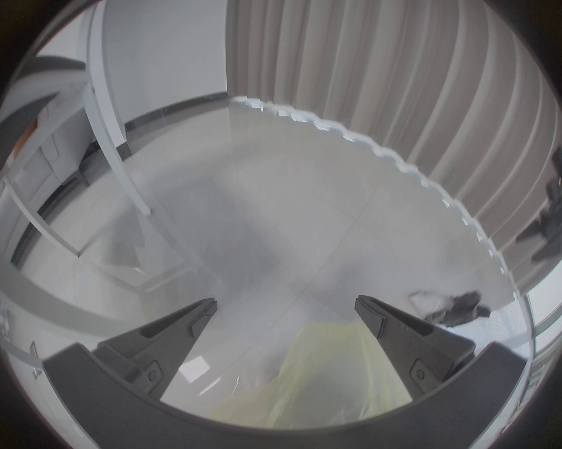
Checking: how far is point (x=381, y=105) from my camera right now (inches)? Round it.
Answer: 27
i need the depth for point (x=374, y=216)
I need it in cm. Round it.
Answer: 47
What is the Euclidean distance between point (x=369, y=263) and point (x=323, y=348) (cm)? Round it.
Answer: 24
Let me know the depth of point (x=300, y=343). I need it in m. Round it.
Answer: 0.25
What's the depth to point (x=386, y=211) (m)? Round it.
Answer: 0.49
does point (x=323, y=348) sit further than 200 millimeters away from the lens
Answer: Yes
